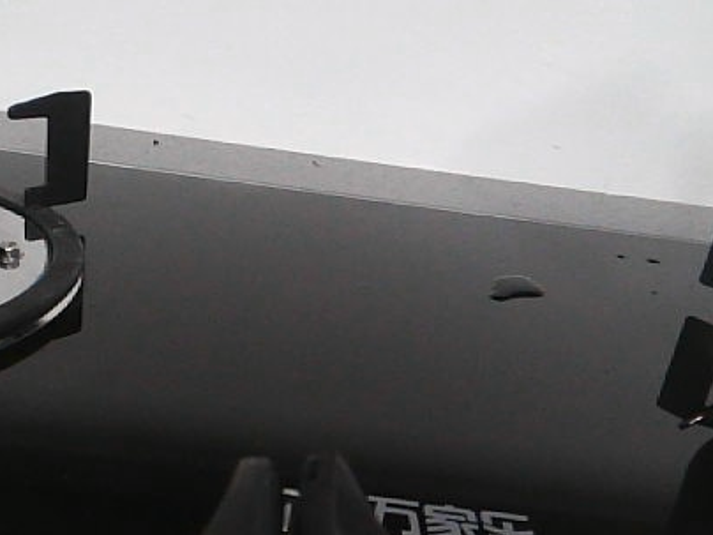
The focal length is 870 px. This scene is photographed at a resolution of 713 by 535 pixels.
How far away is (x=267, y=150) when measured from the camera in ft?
1.850

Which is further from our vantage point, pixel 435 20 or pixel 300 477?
pixel 435 20

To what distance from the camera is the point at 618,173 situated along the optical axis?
59.3 centimetres

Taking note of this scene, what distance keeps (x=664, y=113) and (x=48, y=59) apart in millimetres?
393

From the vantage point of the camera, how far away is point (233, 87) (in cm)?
55.4

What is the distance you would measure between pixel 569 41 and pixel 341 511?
0.506 m

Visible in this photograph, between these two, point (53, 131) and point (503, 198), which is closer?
point (53, 131)

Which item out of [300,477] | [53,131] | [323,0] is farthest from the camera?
[323,0]

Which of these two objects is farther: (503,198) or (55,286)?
(503,198)

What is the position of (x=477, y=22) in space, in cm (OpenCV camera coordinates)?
(7.4, -15.1, 54.7)

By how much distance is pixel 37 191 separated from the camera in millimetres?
377

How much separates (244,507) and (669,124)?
542 mm

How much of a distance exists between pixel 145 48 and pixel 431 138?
0.192 m

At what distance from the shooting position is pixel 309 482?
106 millimetres

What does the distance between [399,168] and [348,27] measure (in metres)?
0.096

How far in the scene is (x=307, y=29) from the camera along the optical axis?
54.2 centimetres

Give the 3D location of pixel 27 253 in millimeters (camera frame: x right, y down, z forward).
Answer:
(-135, -6, 349)

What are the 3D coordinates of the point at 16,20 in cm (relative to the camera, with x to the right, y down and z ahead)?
(-21.0, -15.3, 52.8)

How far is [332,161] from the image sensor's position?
0.568m

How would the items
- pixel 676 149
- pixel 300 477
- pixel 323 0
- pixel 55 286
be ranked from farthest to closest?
pixel 676 149
pixel 323 0
pixel 55 286
pixel 300 477

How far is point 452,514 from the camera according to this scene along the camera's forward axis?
0.811ft

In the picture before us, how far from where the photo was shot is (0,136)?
503 millimetres

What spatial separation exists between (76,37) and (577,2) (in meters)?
0.309
